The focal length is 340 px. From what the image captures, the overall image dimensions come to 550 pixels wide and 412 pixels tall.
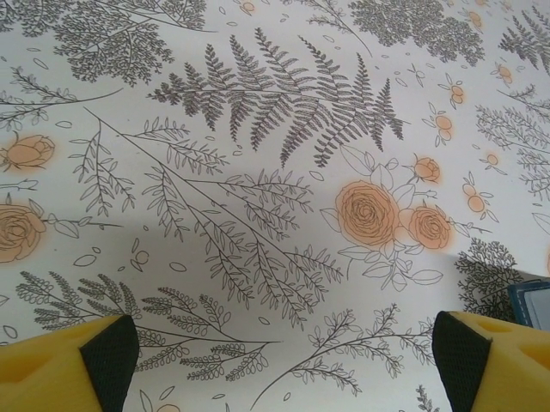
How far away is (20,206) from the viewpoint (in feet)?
0.484

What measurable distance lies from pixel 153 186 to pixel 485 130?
0.232 m

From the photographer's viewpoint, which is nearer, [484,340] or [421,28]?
[484,340]

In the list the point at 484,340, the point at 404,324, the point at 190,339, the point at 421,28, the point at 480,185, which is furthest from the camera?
the point at 421,28

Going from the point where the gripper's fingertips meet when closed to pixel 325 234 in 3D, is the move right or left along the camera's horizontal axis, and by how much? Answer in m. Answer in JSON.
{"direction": "right", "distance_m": 0.024}

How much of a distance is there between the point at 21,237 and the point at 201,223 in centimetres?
7.7

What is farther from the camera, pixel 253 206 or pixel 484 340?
pixel 253 206

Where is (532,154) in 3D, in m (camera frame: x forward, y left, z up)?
(0.246, -0.189, 0.039)

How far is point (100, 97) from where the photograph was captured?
0.175 metres

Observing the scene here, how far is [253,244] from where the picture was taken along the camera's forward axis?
0.168 meters

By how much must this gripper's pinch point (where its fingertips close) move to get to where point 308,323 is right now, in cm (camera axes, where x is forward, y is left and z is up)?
(6.8, -1.3, -2.2)

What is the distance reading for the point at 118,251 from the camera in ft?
0.496

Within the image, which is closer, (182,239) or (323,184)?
(182,239)

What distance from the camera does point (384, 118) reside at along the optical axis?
22.0 centimetres

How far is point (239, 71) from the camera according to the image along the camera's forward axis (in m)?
0.204

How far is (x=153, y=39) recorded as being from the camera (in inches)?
7.74

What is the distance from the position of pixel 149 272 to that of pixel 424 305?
0.143 m

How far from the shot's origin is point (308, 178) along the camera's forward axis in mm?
190

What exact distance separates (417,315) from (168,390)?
0.127 meters

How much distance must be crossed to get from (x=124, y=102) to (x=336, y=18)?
16.4 cm

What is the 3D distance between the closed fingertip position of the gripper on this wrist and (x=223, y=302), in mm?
68

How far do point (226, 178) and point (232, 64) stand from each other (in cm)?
7.8

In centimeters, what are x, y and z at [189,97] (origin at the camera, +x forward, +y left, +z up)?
(18.9, 5.0, 6.2)

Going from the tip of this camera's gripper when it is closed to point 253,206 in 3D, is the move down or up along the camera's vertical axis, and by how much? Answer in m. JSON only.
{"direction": "up", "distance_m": 0.034}

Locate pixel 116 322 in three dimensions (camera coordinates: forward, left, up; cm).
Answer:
(8.4, 4.1, -2.9)

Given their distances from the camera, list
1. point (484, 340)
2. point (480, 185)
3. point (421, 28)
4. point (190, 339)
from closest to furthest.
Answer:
point (484, 340) → point (190, 339) → point (480, 185) → point (421, 28)

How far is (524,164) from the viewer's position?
240mm
